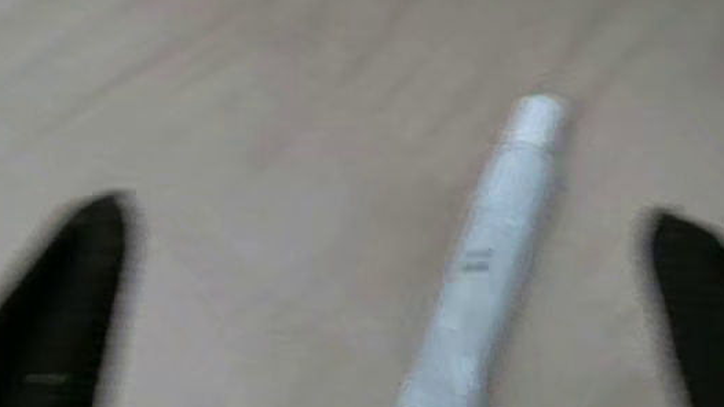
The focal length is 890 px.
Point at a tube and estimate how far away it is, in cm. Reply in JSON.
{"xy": [486, 263], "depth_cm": 18.4}
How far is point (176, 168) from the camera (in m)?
0.207
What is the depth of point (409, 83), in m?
0.206
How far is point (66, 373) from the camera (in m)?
0.090
